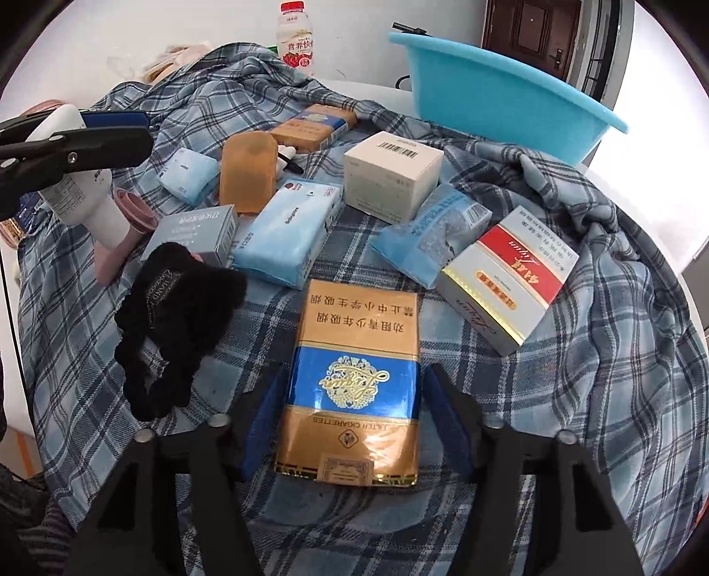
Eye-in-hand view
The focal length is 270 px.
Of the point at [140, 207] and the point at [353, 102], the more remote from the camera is the point at [353, 102].
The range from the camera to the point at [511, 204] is 165 mm.
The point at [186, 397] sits 100 mm from the camera.
